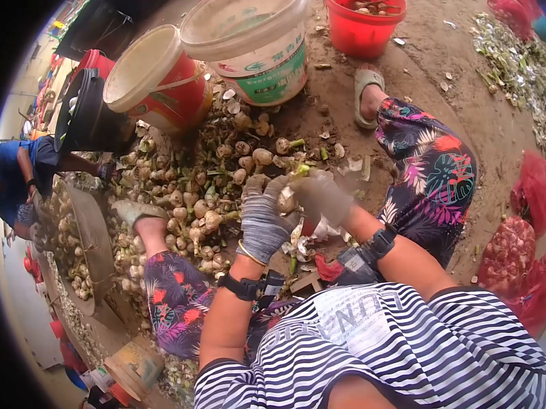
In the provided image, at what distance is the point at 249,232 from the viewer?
1.114ft

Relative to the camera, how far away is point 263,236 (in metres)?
0.327

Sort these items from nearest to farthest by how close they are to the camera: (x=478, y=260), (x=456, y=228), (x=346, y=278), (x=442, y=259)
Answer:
1. (x=456, y=228)
2. (x=442, y=259)
3. (x=346, y=278)
4. (x=478, y=260)

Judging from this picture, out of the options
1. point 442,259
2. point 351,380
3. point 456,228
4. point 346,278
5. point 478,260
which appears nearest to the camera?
point 351,380

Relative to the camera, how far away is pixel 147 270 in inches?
20.21

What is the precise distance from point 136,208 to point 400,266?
77.3cm

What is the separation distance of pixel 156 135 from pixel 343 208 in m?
0.873

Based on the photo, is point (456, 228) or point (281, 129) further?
point (281, 129)

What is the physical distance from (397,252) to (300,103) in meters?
0.561

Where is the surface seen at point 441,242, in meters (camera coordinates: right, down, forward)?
(0.264, 0.061, 0.251)

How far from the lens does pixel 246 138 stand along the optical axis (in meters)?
0.680

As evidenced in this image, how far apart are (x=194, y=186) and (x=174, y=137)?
258mm

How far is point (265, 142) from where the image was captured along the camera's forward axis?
2.185 feet

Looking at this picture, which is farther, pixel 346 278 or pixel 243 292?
pixel 346 278

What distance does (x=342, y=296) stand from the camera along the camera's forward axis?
0.273 metres

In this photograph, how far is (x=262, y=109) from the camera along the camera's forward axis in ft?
2.207

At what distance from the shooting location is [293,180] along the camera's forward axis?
366mm

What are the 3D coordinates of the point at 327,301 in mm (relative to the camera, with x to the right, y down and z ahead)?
(79, 147, 287)

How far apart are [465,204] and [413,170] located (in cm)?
10.7

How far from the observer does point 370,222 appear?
0.302 metres

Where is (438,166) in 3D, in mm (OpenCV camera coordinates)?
(240, -61, 235)

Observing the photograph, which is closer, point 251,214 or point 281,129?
point 251,214

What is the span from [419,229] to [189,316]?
0.520 meters
